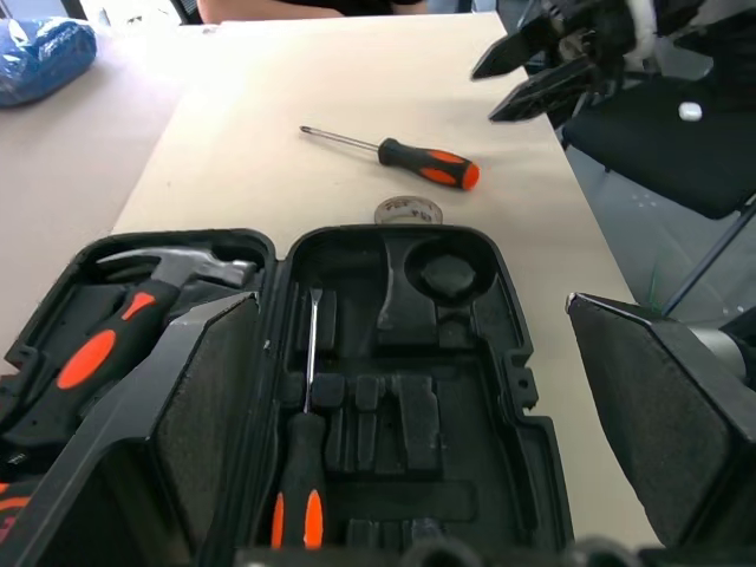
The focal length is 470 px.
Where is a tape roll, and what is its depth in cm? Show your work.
Location: (397, 209)
Endpoints: (376, 210), (441, 210)
Apparent span = 441 - 376 = 65 px
Physical span ≈ 5.0 cm
Distance from the camera = focal length · physical span / apparent span = 470 · 5.0 / 65 = 36.2 cm
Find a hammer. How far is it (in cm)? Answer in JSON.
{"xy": [126, 336], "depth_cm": 26.4}
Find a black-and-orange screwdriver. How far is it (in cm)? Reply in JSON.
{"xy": [440, 165], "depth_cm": 39.1}
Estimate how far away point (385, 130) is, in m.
0.46
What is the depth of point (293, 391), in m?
0.24
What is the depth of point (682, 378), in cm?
6.6
